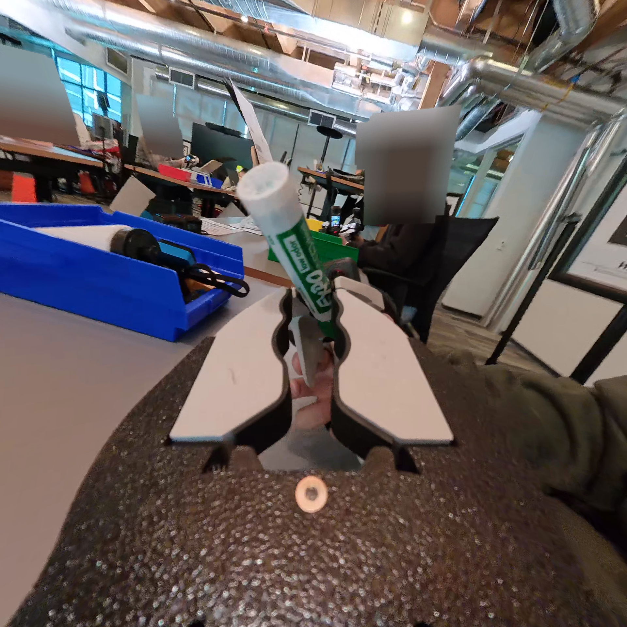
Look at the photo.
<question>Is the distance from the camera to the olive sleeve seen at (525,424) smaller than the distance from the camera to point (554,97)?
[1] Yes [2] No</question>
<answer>1</answer>
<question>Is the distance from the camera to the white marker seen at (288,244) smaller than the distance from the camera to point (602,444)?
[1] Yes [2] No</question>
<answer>1</answer>
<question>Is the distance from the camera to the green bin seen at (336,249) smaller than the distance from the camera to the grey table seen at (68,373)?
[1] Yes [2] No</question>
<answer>2</answer>
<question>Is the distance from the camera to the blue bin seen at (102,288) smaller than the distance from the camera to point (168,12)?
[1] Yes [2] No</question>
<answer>1</answer>
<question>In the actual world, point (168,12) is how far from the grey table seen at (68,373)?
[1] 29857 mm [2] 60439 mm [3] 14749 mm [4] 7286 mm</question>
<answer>4</answer>
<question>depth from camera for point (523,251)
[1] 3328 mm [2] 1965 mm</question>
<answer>1</answer>
